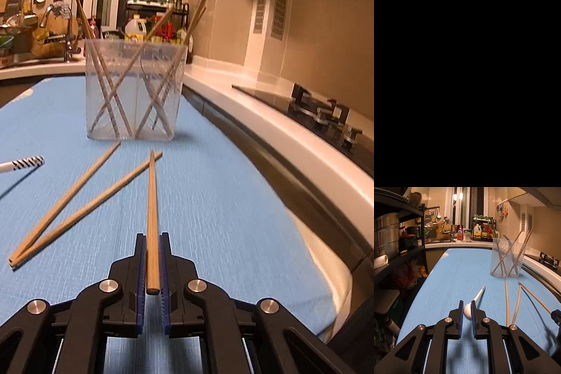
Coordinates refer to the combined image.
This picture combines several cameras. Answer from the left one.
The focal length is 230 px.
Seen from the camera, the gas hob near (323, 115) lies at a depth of 16.7 in.
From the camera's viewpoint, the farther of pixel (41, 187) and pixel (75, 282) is pixel (41, 187).
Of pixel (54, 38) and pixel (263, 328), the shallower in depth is pixel (263, 328).
